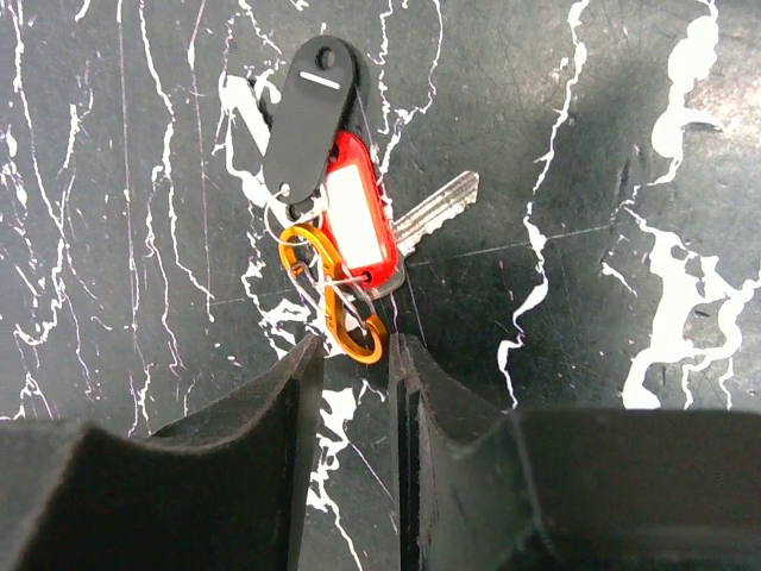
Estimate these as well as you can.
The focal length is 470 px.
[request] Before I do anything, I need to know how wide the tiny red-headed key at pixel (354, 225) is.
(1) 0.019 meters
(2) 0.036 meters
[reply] (1) 0.019 meters
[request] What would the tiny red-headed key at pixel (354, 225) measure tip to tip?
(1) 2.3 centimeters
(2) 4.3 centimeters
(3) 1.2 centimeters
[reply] (2) 4.3 centimeters
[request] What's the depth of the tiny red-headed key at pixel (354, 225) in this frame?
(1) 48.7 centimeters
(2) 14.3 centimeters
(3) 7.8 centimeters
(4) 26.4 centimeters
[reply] (2) 14.3 centimeters
